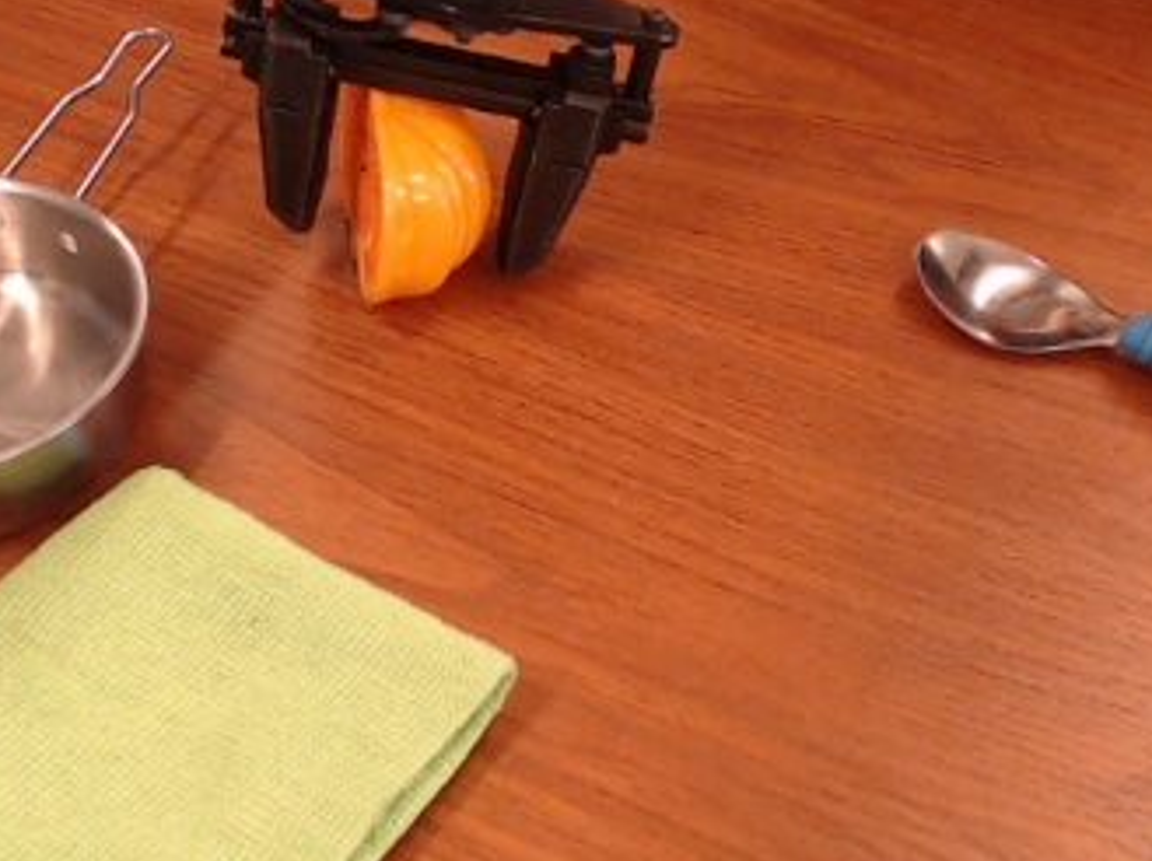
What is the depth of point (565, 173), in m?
0.492
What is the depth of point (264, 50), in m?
0.486
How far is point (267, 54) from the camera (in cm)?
47.8
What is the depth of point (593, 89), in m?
0.483
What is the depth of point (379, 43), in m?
0.487
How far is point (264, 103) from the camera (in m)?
0.484
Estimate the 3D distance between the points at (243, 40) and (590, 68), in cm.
7.9
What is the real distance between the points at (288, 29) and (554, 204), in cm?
7.3
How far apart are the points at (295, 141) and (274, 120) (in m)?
0.007
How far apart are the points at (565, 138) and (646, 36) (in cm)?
2.9
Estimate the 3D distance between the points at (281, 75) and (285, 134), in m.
0.015
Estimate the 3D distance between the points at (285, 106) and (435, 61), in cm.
3.6
